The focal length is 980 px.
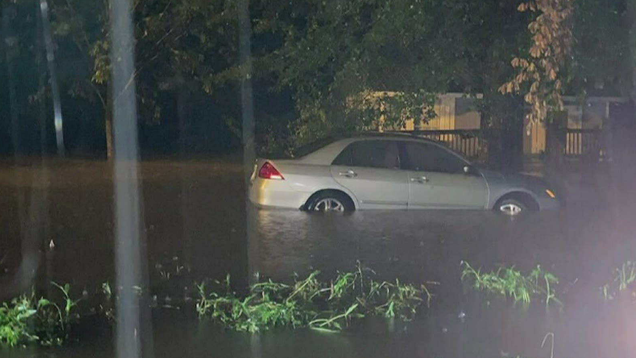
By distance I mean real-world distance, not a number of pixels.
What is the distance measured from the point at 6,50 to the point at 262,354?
70.9 feet

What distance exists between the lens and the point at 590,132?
24.6 metres

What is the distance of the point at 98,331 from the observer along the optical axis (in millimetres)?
8128

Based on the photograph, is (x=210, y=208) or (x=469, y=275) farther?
(x=210, y=208)

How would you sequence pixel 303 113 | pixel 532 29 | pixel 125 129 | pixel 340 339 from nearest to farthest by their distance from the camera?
pixel 340 339 → pixel 532 29 → pixel 303 113 → pixel 125 129

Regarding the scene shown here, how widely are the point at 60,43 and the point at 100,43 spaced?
5001 mm

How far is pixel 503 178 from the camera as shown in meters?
15.4

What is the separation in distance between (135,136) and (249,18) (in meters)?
12.5

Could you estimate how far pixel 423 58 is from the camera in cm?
1582

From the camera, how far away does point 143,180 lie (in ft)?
73.2

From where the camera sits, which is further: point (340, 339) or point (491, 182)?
point (491, 182)

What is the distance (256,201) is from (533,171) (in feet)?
32.1

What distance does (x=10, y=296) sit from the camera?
9236 millimetres

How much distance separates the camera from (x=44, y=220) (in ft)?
48.1

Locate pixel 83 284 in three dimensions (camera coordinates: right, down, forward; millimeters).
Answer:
(-2327, 1046, 9789)

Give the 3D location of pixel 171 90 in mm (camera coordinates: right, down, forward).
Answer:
(-4977, -3002, 33474)

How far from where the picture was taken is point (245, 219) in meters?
15.0

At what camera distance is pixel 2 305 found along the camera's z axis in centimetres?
863

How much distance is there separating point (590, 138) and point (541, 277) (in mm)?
15690

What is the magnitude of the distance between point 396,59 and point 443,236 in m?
3.82

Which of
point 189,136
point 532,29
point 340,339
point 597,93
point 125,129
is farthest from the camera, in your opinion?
point 189,136

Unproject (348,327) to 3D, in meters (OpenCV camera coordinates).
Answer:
(0.26, 1.27, 8.42)
